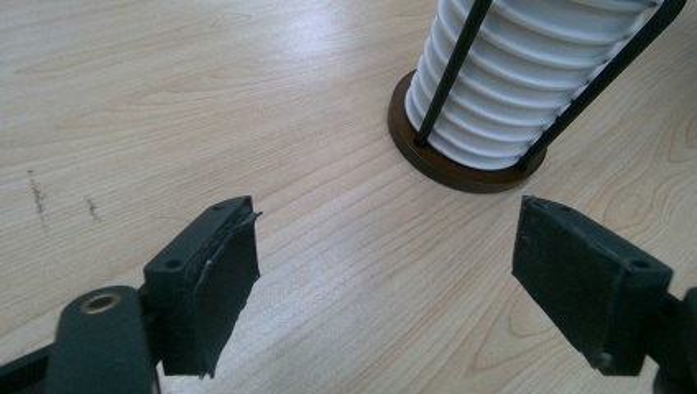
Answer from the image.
Along the viewing direction, how far away is point (607, 187)? Measure in centimetres. Format: JSON
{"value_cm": 23.5}

Along the viewing direction, how far away is point (224, 273)? Measure in centimetres. Format: JSON
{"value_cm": 7.7}

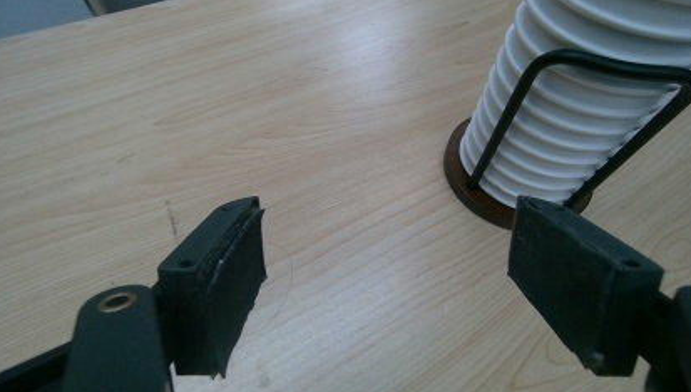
Along the viewing direction, how far away is point (159, 173)? Measure in centimetres. Format: JSON
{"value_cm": 26.7}

Along the viewing direction, how far away is point (440, 371)? Measure in centimetres. Format: JSON
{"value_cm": 19.9}

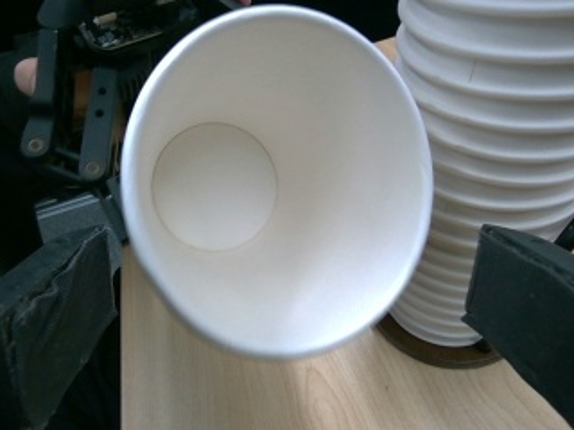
Along the viewing direction, how far away is point (284, 405)? Measure in centimetres. Format: JSON
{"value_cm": 24.7}

Along the viewing direction, how far away is point (504, 68)? Measure in centimetres. Format: JSON
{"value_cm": 12.1}

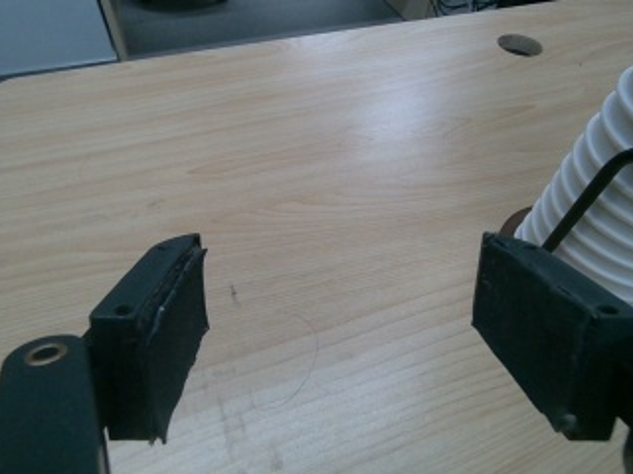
Along the viewing direction, how far away is point (117, 170)? Measure in centimetres. Format: JSON
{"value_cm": 32.6}

Along the viewing direction, how far away is point (515, 249)? Measure in centimetres. Format: JSON
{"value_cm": 9.1}

